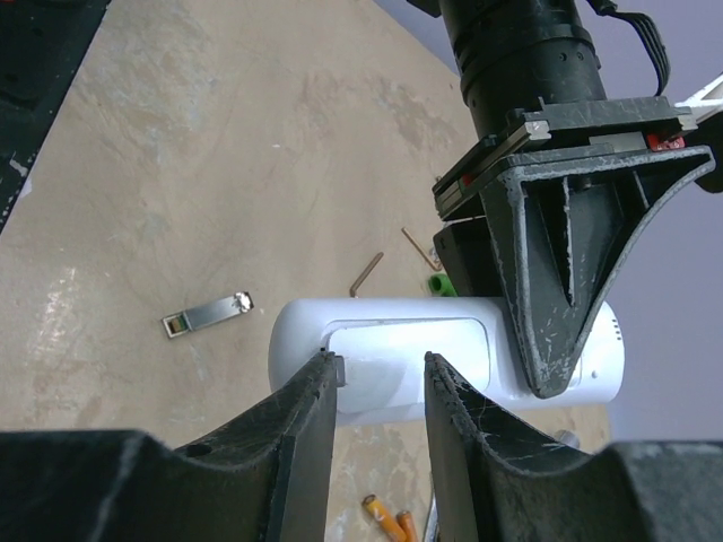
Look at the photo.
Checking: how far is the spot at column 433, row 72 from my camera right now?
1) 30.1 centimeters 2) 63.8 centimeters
2

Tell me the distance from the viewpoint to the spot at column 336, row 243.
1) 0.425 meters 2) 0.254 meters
1

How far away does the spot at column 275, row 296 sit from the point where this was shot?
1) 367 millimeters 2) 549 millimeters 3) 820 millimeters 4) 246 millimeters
1

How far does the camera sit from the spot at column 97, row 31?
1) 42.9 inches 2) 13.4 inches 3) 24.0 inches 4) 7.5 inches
2

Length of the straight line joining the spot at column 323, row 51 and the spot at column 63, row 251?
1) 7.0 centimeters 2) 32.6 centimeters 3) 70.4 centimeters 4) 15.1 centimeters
2

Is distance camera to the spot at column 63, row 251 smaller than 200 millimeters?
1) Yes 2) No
2

